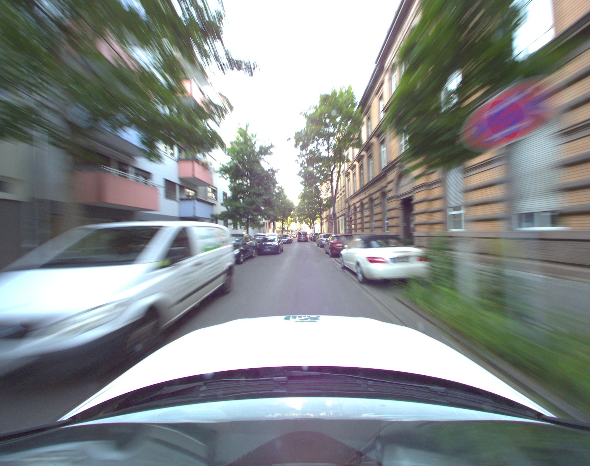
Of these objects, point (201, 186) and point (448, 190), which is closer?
point (448, 190)

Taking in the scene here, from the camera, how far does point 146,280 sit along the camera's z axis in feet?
9.35

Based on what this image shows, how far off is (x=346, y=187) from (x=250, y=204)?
62.1ft

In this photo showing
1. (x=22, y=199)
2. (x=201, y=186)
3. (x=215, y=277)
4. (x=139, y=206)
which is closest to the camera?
(x=215, y=277)

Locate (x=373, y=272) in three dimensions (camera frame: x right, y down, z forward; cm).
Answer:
(197, 105, 583)

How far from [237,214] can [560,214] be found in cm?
1583

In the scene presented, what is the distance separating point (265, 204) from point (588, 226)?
1732 cm

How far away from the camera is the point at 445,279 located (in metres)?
3.94

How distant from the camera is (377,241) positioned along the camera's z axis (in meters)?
6.04

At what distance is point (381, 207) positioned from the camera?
1834 centimetres

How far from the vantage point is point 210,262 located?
473 centimetres

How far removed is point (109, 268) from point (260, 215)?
14.8 metres

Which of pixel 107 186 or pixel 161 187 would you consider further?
pixel 161 187

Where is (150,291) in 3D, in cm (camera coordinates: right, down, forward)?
(-189, 75, 281)

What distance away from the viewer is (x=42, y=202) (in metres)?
7.16

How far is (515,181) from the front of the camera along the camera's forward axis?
701 centimetres

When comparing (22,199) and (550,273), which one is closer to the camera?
(550,273)

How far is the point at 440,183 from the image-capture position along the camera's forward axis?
10.4m

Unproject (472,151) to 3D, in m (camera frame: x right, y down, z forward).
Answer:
(2.31, -1.05, 2.94)

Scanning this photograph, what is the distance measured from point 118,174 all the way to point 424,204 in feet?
45.5

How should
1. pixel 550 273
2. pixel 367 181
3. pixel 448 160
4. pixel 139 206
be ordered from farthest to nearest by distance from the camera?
pixel 367 181
pixel 139 206
pixel 550 273
pixel 448 160

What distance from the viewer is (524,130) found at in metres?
2.35

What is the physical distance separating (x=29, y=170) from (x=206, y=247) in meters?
6.94
